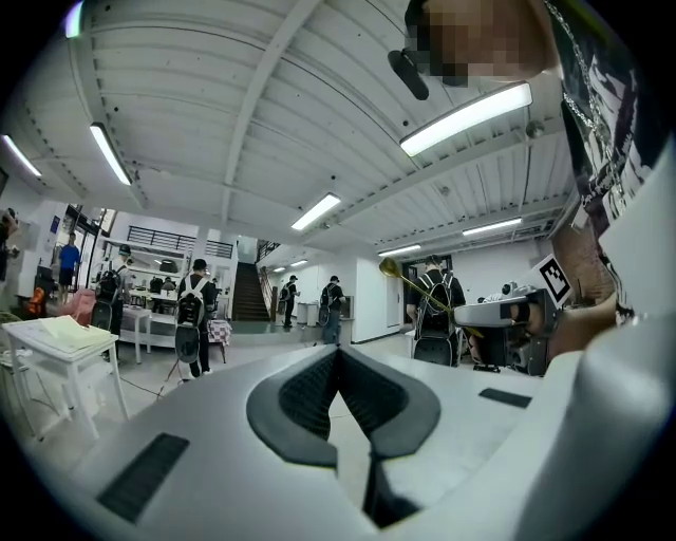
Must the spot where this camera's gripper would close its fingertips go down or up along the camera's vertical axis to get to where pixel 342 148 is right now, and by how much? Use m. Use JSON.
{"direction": "up", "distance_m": 1.440}

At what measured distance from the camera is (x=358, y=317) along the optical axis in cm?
409.1

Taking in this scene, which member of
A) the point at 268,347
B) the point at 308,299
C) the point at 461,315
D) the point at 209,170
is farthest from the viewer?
the point at 308,299

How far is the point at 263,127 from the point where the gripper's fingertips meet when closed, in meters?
2.058

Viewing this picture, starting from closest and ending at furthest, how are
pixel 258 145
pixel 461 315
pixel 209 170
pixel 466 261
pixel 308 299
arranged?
pixel 461 315 < pixel 258 145 < pixel 209 170 < pixel 466 261 < pixel 308 299

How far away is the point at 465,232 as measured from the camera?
263.9 cm

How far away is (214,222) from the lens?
3.034 meters

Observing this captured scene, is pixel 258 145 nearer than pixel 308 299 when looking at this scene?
Yes

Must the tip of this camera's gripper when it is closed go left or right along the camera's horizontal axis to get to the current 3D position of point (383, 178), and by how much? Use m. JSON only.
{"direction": "right", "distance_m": 0.681}

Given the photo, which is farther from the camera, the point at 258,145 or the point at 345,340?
the point at 345,340

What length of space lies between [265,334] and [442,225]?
4924 millimetres

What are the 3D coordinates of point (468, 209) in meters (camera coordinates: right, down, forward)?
(2.599, -1.143, 2.466)

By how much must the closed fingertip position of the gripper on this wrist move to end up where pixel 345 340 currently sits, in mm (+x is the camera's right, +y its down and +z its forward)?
(279, 1905, 3941)

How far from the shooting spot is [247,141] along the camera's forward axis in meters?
1.394

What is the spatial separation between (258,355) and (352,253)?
3.424 metres

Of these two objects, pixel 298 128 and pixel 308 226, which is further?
pixel 308 226

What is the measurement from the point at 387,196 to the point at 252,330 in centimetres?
423.8

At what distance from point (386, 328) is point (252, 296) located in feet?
15.748

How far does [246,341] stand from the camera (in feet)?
10.635

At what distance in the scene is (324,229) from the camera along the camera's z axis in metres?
3.366

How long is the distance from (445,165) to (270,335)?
461.7 cm

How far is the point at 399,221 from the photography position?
3.263 m

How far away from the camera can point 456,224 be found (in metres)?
2.980

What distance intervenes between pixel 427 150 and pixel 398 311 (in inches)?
195.68

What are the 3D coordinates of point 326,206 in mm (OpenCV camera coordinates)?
(-112, -834, 2062)

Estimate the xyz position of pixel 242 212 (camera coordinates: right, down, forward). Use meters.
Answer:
(-1.965, -1.173, 2.993)

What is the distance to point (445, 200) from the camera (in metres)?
2.327
